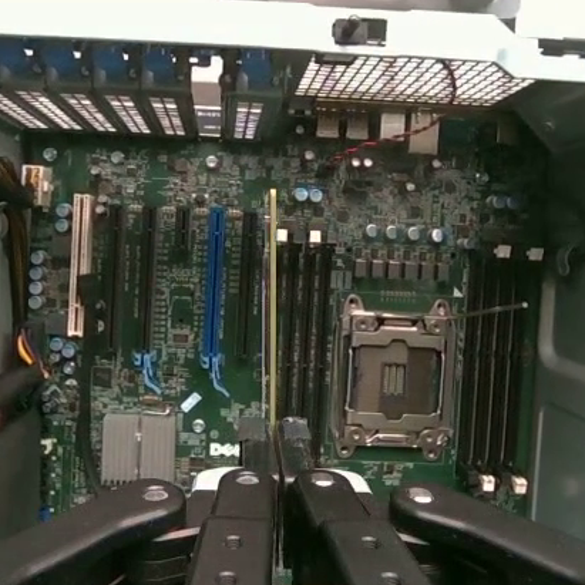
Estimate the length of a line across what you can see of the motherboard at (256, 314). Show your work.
Actual size ≈ 31.6 cm
Edges: (30, 317), (534, 312)
Size in pixels = √((534 − 30)² + (317 − 312)²) = 504 px
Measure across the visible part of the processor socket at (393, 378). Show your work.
Actual size ≈ 8.2 cm
Edges: (392, 445), (394, 314)
Size in pixels = √((394 − 392)² + (445 − 314)²) = 131 px
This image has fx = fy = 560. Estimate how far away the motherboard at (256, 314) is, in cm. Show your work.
Distance = focal length × actual size ÷ size in pixels = 560 × 31.6 ÷ 504 = 35.1 cm
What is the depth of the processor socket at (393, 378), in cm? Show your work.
Distance = focal length × actual size ÷ size in pixels = 560 × 8.2 ÷ 131 = 35.1 cm
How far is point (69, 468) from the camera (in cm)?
34.9
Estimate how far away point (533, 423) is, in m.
0.353
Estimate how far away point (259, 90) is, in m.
0.239
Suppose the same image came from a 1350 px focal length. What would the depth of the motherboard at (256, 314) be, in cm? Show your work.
Distance = focal length × actual size ÷ size in pixels = 1350 × 31.6 ÷ 504 = 84.6 cm
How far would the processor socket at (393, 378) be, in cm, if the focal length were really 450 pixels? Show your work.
Distance = focal length × actual size ÷ size in pixels = 450 × 8.2 ÷ 131 = 28.2 cm
